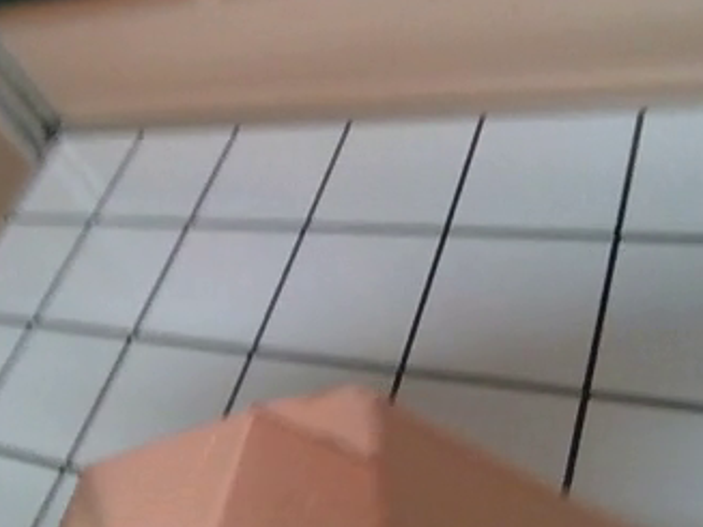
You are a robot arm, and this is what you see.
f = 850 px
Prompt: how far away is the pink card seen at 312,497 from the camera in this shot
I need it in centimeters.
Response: 20.2 centimeters

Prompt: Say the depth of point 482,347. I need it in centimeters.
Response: 47.7 centimeters

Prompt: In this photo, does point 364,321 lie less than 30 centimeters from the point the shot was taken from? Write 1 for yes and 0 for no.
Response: 0

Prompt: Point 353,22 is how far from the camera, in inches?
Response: 23.9 inches

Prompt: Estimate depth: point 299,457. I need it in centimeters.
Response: 20.6 centimeters

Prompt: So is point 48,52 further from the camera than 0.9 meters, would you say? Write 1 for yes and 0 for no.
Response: 0

